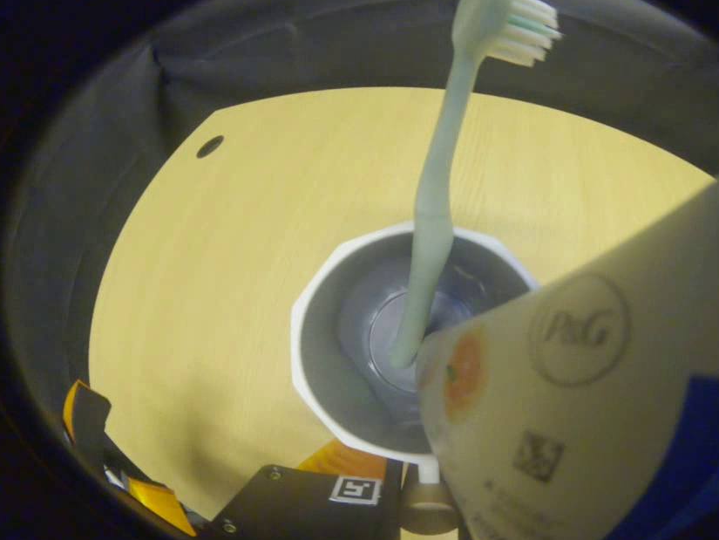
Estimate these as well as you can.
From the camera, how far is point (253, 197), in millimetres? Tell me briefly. I'd say 294mm.
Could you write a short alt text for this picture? A wrist-camera view of a pale green toothbrush and a P&G-branded tube in a grey and white cup on a light wooden table.
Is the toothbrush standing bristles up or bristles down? Bristles up
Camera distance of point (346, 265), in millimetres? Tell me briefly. Approximately 84mm.
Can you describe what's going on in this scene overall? A camera looks down at a light wood table where a cup with a grey interior and white rim holds a pale green toothbrush and a tube printed with a P&G logo. Black and orange gripper parts show along the bottom edge, one carrying a small square marker. Dark fabric-like material surrounds the table.
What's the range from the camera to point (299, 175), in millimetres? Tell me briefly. Looks like 289mm.
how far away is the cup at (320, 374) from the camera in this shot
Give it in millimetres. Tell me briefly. I'd estimate 80mm.
